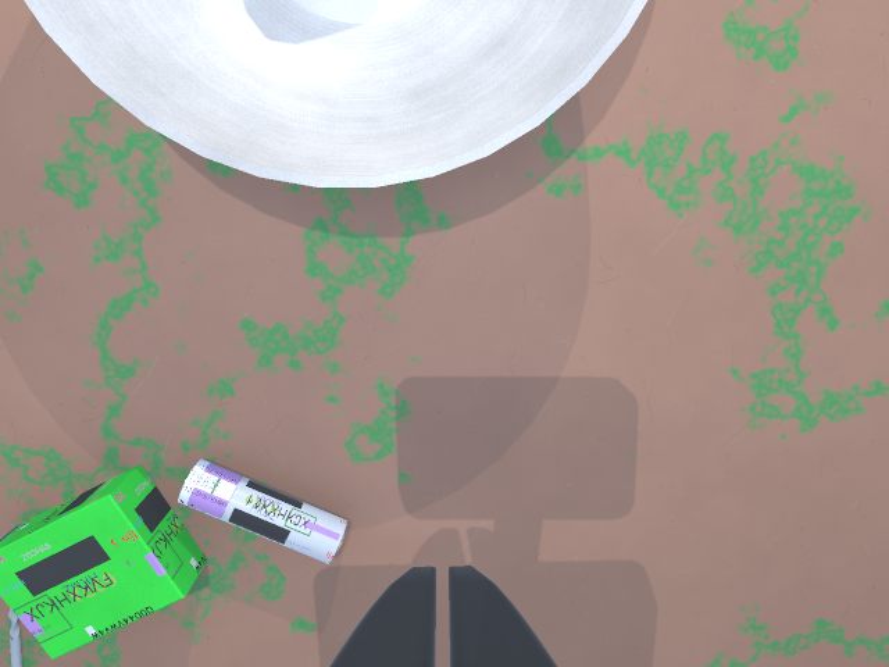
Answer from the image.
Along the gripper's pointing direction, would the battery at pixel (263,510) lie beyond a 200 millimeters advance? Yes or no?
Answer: no
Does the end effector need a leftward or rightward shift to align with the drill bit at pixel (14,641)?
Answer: left
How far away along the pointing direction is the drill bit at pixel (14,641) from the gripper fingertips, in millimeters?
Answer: 80 millimeters
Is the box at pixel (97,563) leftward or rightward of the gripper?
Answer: left
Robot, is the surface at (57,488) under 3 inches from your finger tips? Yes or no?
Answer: no
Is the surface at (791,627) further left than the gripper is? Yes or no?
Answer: no
